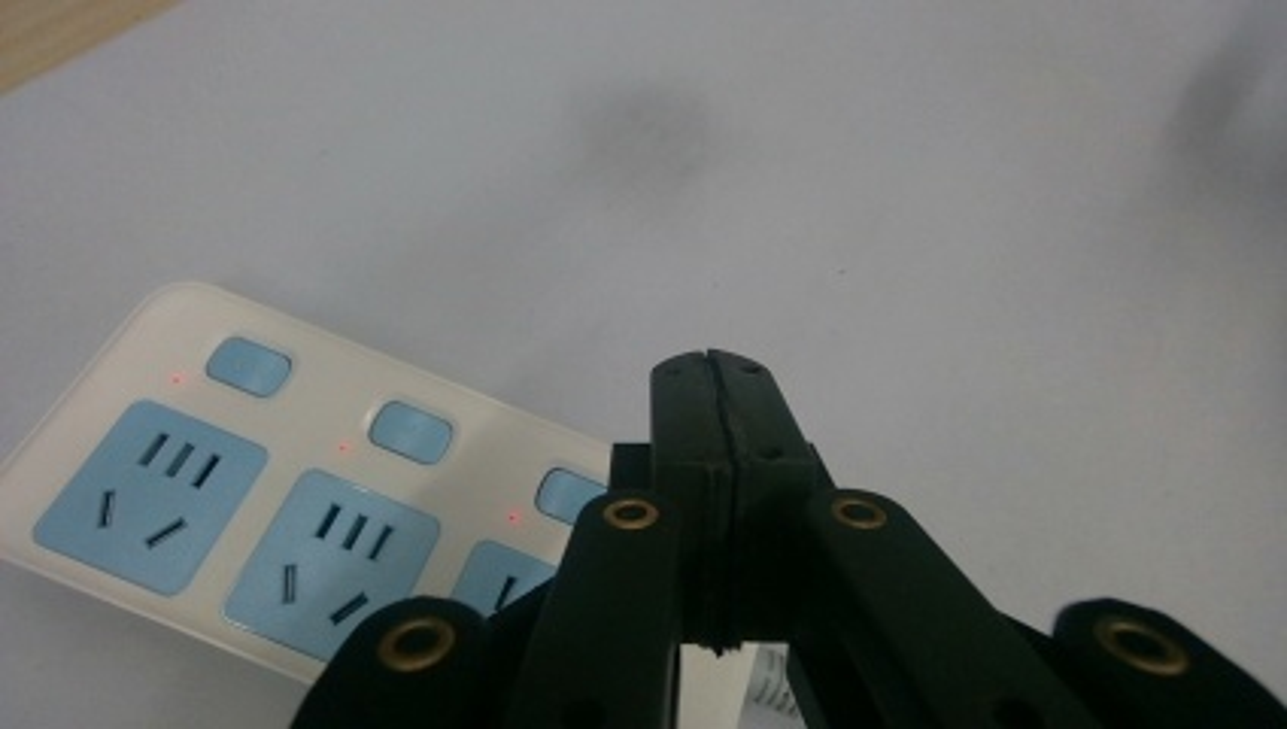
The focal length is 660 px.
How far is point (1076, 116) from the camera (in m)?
0.278
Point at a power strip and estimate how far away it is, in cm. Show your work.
Location: (262, 481)
Edge pixels: (232, 652), (357, 345)
Span in the image = sqrt((357 - 232)**2 + (652 - 345)**2) = 331 px
Physical span ~ 7.0 cm
Depth = focal length * physical span / span in the image = 660 * 7.0 / 331 = 14.0 cm
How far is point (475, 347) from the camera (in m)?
0.195
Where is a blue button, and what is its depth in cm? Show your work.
Location: (247, 366)
Edge pixels: (215, 352), (282, 380)
Span in the image = sqrt((282 - 215)**2 + (380 - 352)**2) = 73 px
Physical span ~ 1.8 cm
Depth = focal length * physical span / span in the image = 660 * 1.8 / 73 = 16.3 cm
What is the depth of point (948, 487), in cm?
19.8
